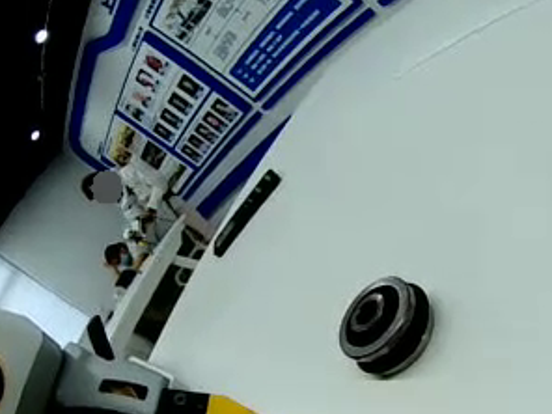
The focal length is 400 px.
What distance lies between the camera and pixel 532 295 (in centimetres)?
12.0

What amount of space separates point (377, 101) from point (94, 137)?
4029mm

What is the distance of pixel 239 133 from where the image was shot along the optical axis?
311.1cm

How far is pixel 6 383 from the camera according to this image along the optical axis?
12.0 centimetres

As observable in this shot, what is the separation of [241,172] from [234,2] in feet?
5.001

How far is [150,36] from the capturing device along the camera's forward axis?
8.897 feet

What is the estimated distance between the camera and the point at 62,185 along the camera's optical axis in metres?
4.190

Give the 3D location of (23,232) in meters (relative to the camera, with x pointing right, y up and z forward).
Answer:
(-2.874, -0.084, 3.851)

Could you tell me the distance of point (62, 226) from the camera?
4.033 meters

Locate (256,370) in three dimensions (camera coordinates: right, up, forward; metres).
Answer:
(-0.016, -0.114, 0.262)

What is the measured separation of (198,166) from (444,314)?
3540 millimetres

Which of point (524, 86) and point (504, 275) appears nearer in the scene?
point (504, 275)

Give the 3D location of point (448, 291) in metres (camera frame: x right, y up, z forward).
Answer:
(0.076, -0.035, 0.159)

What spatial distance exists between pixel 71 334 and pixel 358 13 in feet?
12.665

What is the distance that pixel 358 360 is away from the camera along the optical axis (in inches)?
6.02

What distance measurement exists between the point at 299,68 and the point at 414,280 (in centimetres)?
250.5

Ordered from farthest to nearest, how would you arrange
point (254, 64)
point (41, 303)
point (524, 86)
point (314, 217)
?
point (41, 303)
point (254, 64)
point (314, 217)
point (524, 86)

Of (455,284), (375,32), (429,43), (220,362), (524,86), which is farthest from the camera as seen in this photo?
(375,32)

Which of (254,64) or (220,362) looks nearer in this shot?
(220,362)

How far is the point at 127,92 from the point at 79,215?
166.6cm

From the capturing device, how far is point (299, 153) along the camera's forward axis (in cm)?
61.2

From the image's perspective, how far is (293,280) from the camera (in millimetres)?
310
